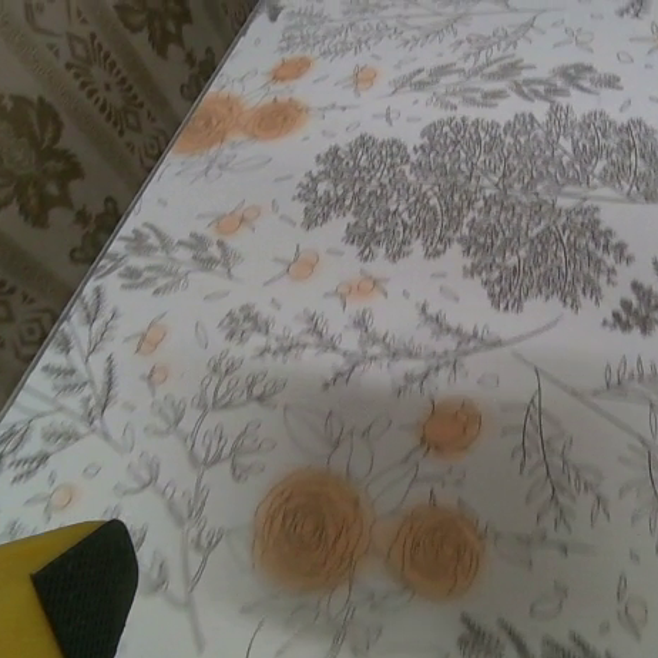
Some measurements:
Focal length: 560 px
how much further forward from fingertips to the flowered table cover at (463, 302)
0.123 m
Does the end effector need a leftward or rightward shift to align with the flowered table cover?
right
